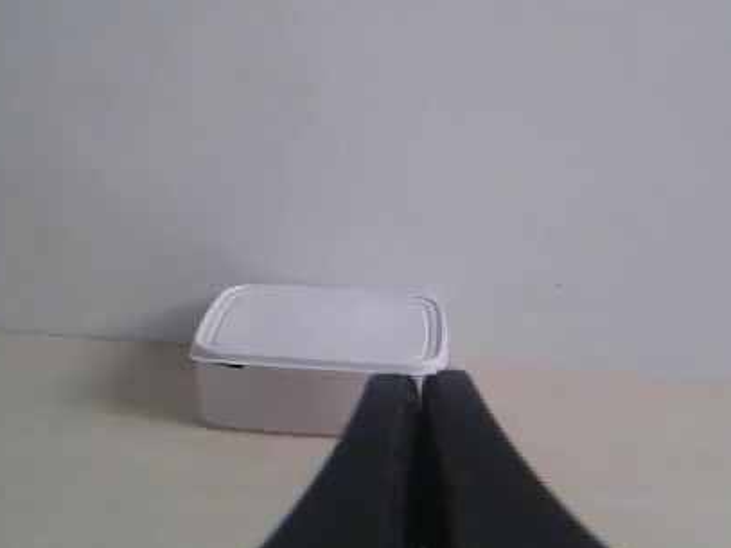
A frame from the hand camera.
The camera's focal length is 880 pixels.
camera range to the container at (315, 358): 640 millimeters
pixel (354, 282) range from camera: 759 millimeters
Euclidean pixel (81, 415)–the container at (315, 358): 186 millimeters
